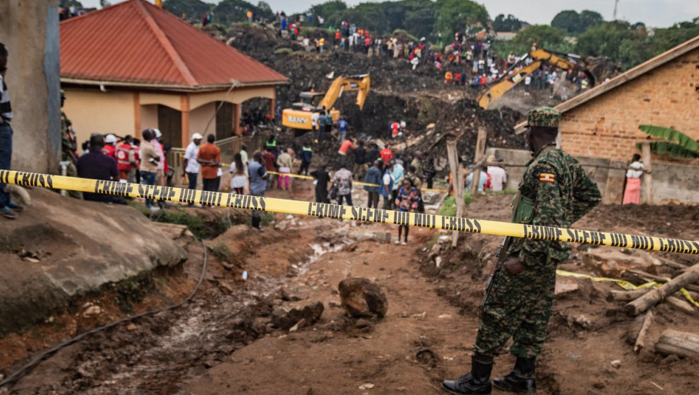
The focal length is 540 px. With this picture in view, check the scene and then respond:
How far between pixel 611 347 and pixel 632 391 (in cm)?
76

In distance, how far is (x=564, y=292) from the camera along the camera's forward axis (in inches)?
221

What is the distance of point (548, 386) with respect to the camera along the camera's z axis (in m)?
4.03

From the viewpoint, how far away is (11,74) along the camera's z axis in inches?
281

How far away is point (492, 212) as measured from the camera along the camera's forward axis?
38.3 ft

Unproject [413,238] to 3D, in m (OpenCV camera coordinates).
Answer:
(1.55, 0.98, 12.95)

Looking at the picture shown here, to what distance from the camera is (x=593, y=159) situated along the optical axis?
14.0 meters

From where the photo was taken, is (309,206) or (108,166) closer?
(309,206)

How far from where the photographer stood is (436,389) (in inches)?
154

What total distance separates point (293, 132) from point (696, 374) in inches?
933

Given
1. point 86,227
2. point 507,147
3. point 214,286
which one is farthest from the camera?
point 507,147

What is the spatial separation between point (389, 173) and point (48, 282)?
10168mm

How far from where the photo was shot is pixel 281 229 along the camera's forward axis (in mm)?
13734

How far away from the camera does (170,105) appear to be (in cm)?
1549

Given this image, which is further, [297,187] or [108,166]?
[297,187]

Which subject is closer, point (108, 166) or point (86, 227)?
point (86, 227)

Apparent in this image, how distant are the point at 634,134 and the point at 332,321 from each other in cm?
1234

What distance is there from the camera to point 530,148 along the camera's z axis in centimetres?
389

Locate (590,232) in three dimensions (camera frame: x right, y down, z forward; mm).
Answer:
(1480, 216, 3301)

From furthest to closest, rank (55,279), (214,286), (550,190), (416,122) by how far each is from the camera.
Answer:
(416,122)
(214,286)
(55,279)
(550,190)

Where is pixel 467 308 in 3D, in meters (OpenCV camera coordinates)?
(1.45, 1.36, 6.64)

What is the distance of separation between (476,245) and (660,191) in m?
7.52

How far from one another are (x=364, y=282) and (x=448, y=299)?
68.7 inches
